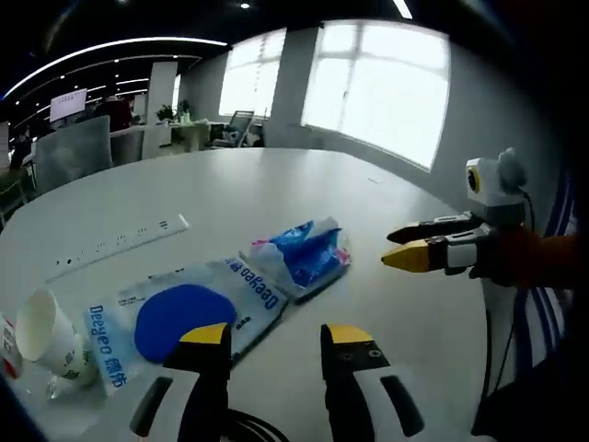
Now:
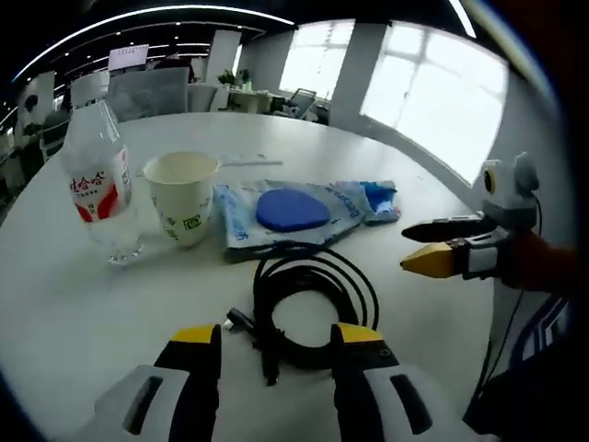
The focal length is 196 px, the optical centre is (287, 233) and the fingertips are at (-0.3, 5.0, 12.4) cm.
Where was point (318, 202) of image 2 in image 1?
[217, 295]
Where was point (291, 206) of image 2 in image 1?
[178, 315]
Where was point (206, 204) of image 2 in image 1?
[71, 358]
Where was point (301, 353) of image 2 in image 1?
out of view
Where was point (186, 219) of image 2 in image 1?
[65, 375]
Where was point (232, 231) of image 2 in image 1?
[108, 378]
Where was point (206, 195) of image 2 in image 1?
[70, 348]
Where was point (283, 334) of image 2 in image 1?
out of view
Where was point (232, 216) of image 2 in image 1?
[104, 358]
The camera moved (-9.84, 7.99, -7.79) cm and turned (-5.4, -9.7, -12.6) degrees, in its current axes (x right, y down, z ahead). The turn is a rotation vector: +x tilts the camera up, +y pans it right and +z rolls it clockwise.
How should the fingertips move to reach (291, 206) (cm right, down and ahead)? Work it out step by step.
Same point in image 1: (178, 315)
Lens distortion: too large to triangulate
Depth ≈ 25.4 cm
Right of the camera = (x - centre x) * depth / focal length = (291 - 287) * 25.4 / 196 = 0.5 cm
Down from the camera = (y - centre y) * depth / focal length = (206 - 233) * 25.4 / 196 = -3.5 cm
From the fingertips = (right, down, depth) - fingertips = (0.5, -3.5, 25.4) - (-0.3, 5.0, 12.4) = (0.8, -8.5, 13.0) cm
Is that point where the fingertips would close? no
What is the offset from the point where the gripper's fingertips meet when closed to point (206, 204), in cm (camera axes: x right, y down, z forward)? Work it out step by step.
Same point in image 1: (71, 358)
Lens distortion: too large to triangulate
Depth ≈ 17.5 cm
Right of the camera ≈ -7.8 cm
Down from the camera ≈ -2.7 cm
From the fingertips = (right, down, depth) - fingertips = (-7.8, -2.7, 17.5) - (-0.3, 5.0, 12.4) = (-7.5, -7.7, 5.1) cm
Is that point where the fingertips would close? no
